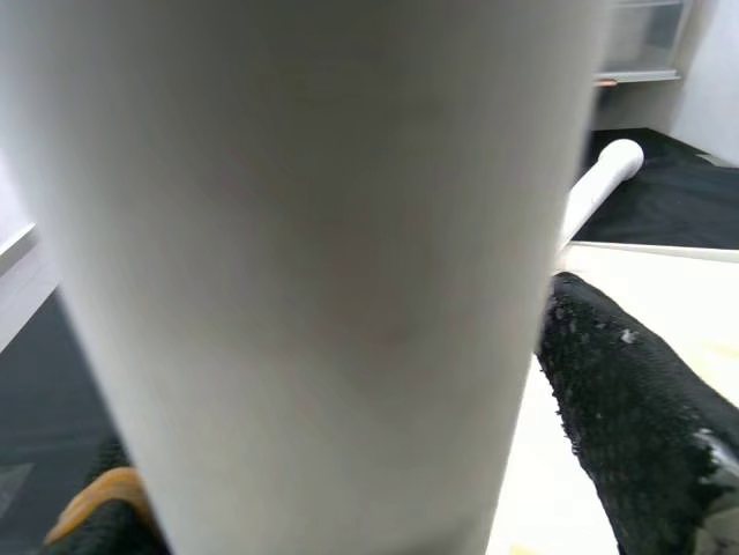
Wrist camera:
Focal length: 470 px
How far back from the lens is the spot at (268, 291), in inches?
1.8 inches
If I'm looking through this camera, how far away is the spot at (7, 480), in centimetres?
23.4 centimetres
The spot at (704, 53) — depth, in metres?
0.517 metres
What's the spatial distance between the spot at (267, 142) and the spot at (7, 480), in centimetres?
28.6 centimetres
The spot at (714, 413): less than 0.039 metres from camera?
no
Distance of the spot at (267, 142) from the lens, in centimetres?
4.0 centimetres
